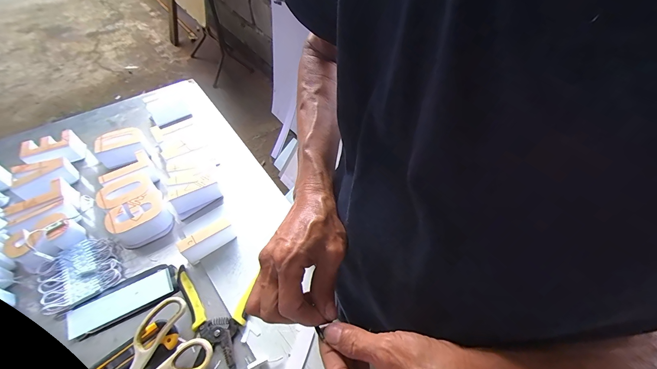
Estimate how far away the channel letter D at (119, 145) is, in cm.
60.2
